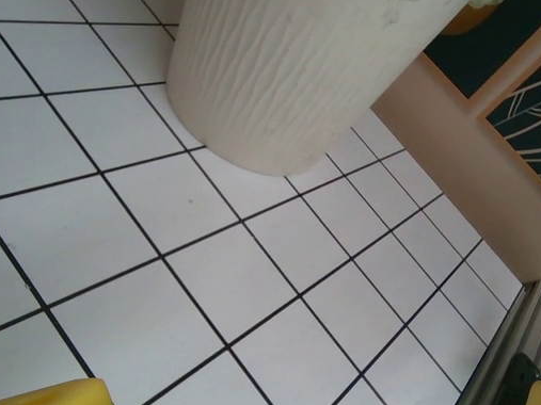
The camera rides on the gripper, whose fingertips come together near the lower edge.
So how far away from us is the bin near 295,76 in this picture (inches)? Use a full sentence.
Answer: Relative to the camera, the bin near 295,76 sits at a depth of 15 inches.
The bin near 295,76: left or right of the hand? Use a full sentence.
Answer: Compared with the jaws, the bin near 295,76 is off to the left.
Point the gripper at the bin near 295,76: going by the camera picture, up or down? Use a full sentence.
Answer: In my own camera frame, to point at the bin near 295,76 I have to go up.
